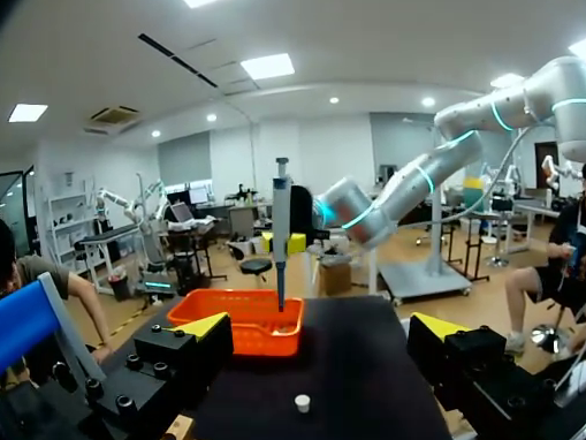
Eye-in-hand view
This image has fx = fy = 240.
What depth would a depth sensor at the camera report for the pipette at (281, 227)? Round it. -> 34 centimeters.
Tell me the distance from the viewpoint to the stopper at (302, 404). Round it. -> Somewhere near 29 centimeters.
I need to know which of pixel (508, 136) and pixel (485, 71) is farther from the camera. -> I think pixel (508, 136).
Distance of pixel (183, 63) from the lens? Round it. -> It's roughly 222 centimeters from the lens.
